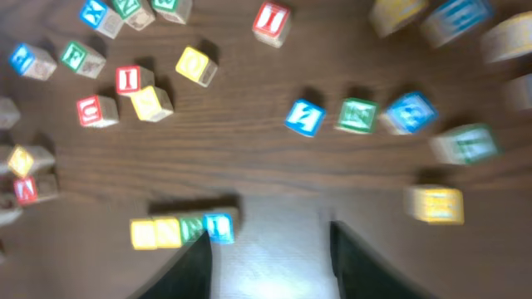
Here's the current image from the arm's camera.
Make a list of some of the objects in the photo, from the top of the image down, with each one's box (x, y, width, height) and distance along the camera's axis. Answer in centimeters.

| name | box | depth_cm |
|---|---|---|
| red letter block | [253, 2, 37, 45] | 27.6 |
| yellow letter block | [482, 12, 50, 50] | 23.9 |
| yellow letter block | [175, 47, 43, 40] | 29.2 |
| red letter block | [116, 66, 39, 30] | 30.7 |
| yellow letter block | [131, 86, 43, 36] | 30.2 |
| red letter block | [77, 96, 41, 32] | 31.6 |
| yellow letter block | [8, 145, 26, 33] | 33.6 |
| red letter block | [14, 174, 44, 32] | 33.4 |
| yellow letter block | [410, 186, 54, 38] | 24.9 |
| yellow letter block | [155, 218, 27, 30] | 29.8 |
| yellow letter block | [131, 219, 26, 31] | 30.5 |

